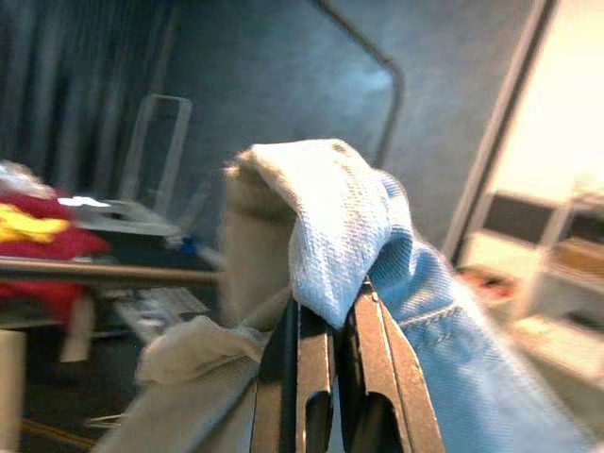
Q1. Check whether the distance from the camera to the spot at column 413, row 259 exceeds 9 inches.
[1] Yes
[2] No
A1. 2

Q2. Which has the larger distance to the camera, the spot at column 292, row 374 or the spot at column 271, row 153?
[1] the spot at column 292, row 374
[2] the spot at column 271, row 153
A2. 2

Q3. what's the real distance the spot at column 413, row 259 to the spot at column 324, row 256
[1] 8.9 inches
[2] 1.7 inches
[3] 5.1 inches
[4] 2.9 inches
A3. 2

